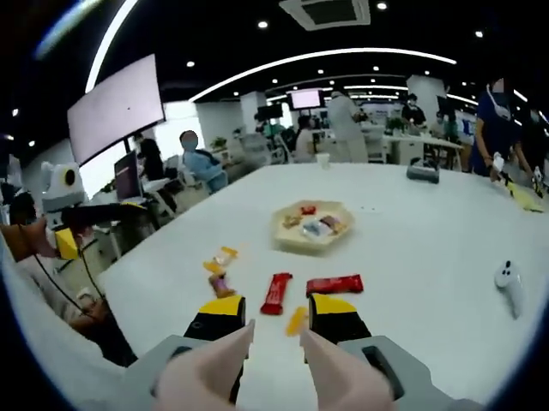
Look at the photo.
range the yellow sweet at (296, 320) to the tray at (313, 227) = 24.0 centimetres
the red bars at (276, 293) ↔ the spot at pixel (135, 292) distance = 35.3 centimetres
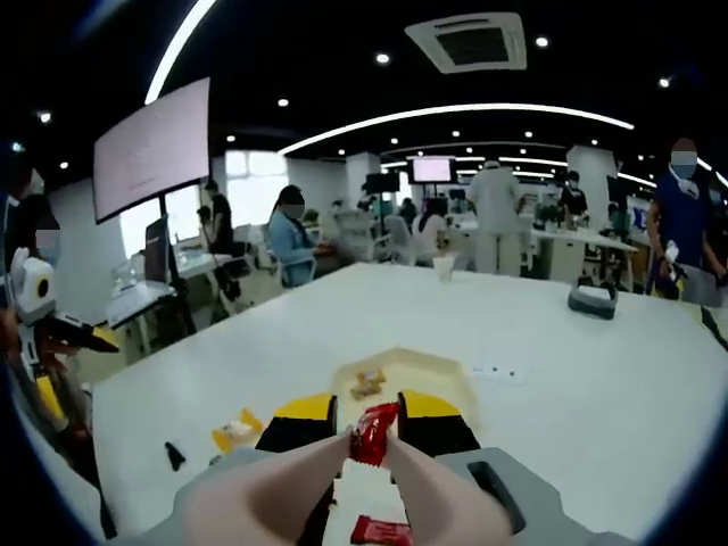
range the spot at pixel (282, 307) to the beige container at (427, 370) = 48.6 centimetres
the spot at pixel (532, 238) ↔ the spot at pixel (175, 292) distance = 292.4 centimetres
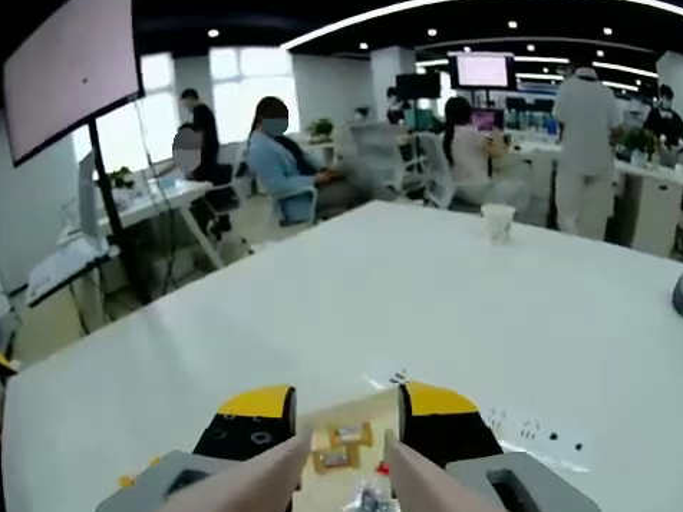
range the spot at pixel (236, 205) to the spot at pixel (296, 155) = 73.1 centimetres
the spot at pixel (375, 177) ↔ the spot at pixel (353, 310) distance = 154.6 centimetres
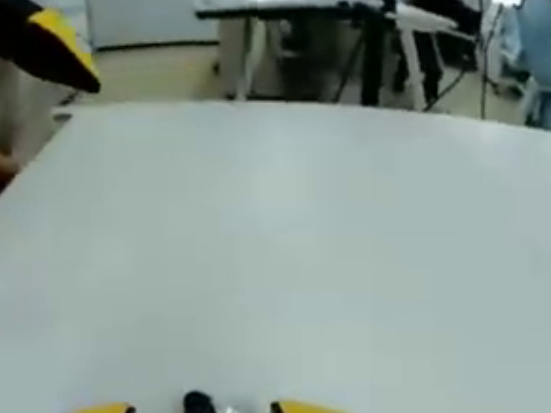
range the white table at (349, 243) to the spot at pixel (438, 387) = 10.3 centimetres
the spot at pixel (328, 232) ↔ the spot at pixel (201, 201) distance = 8.5 centimetres
